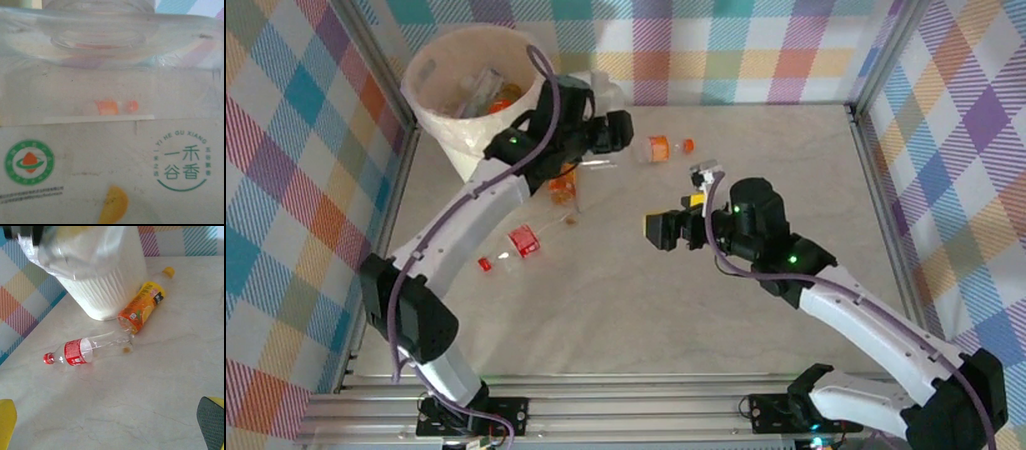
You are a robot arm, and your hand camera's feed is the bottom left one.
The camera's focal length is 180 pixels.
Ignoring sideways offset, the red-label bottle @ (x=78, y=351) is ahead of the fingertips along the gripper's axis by 29.7 cm.
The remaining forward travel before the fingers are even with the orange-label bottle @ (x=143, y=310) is 34.2 cm.
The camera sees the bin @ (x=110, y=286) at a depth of 43.2 cm.
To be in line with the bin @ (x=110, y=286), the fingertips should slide 1.3 cm to the right.
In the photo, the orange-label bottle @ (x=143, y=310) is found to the right of the gripper.
